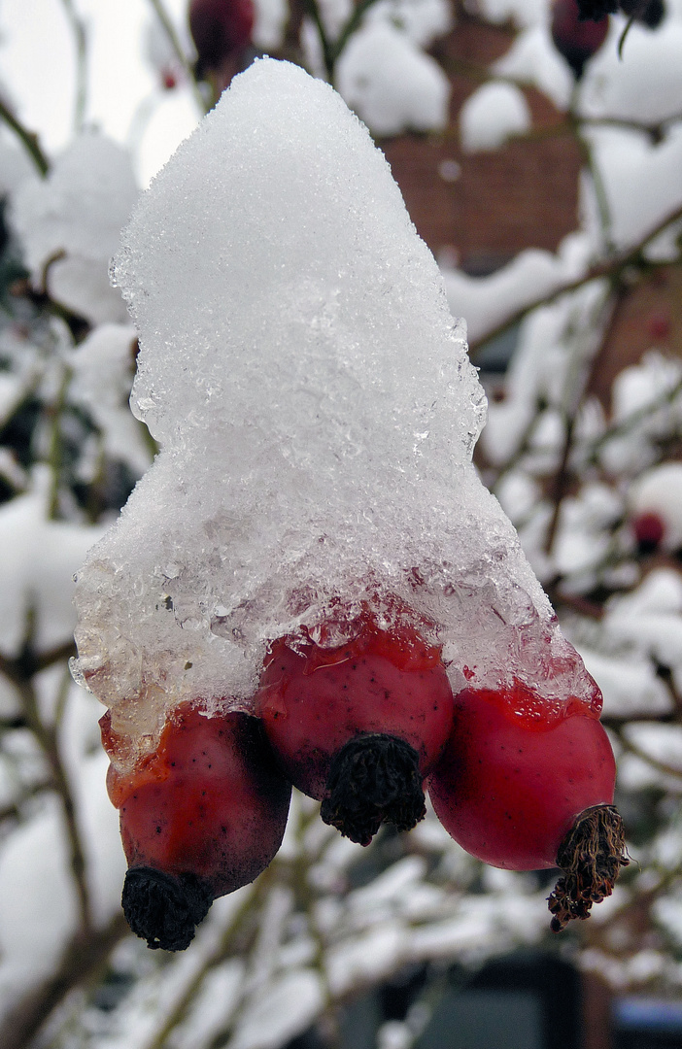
need distance the dried black sepal at pixel <588, 864> to the snow clump at pixel <296, 426>
Measure in m. No need to be exact. Leave out the unit. -> 0.04
How far from the spot at pixel <174, 834> is the spot at pixel <367, 349> (m)? No need to be exact. Leave out the unit. -> 0.04
Tell me the distance from the viewpoint to the dried black sepal at pixel <588, 864>. Measure in m. No need to be exact. Leave out the unit. -> 0.09
